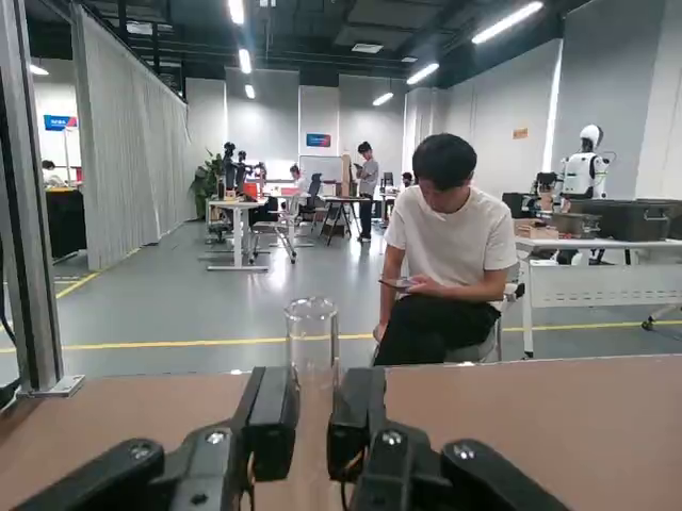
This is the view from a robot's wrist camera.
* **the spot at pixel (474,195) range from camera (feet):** 4.7
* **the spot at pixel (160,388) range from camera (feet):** 1.9
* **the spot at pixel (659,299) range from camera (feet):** 8.2
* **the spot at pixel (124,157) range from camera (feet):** 15.6
